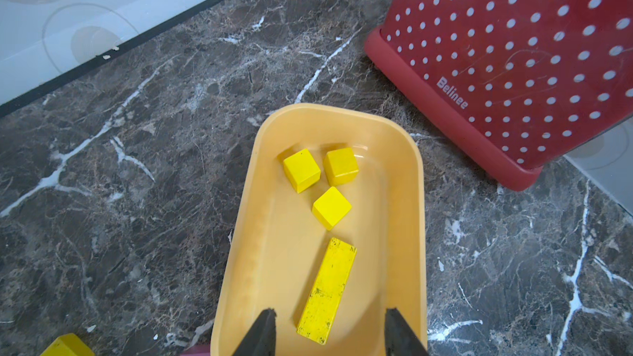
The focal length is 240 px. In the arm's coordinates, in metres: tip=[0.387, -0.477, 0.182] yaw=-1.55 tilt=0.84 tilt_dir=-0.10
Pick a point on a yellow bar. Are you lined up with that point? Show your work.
Yellow bar: at (326, 290)
Going straight down, the gripper lands at: (309, 300)
Offset right in the image ~ 0.015 m
Offset up in the image ~ 0.009 m
Image right, in the arm's axes = (cos(yaw), sin(yaw)) = (cos(-1.55), sin(-1.55)) = (0.021, -1.000)
Image up, in the arm's axes = (-sin(yaw), cos(yaw)) = (1.000, 0.021)
Move = offset right * image right + offset up * image up = 0.015 * (0.021, -1.000) + 0.009 * (1.000, 0.021) = (0.009, -0.015) m
Goal = tip + move = (0.387, -0.477) + (0.009, -0.015) = (0.396, -0.492) m
Length of the move = sqrt(0.009**2 + (-0.015)**2) = 0.017 m
Lined up (within 0.02 m)? 0.017 < 0.02, so yes
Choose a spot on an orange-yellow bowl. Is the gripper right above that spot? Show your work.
Orange-yellow bowl: at (400, 233)
Going straight down, the gripper lands at: (309, 300)
Offset right in the image ~ 0.092 m
Offset up in the image ~ 0.060 m
Image right, in the arm's axes = (cos(yaw), sin(yaw)) = (cos(-1.55), sin(-1.55)) = (0.021, -1.000)
Image up, in the arm's axes = (-sin(yaw), cos(yaw)) = (1.000, 0.021)
Move = offset right * image right + offset up * image up = 0.092 * (0.021, -1.000) + 0.060 * (1.000, 0.021) = (0.062, -0.091) m
Goal = tip + move = (0.387, -0.477) + (0.062, -0.091) = (0.449, -0.568) m
Length of the move = sqrt(0.062**2 + (-0.091)**2) = 0.110 m
Lined up (within 0.02 m)? 0.110 >= 0.02, so no
